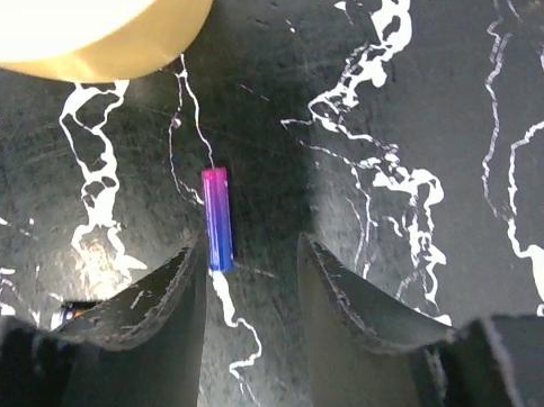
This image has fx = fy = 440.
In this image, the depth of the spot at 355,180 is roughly 19.1 cm.
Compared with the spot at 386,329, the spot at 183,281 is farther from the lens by 2.8 cm.
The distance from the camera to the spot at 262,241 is 19.3 cm.
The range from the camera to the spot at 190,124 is 18.2 cm.
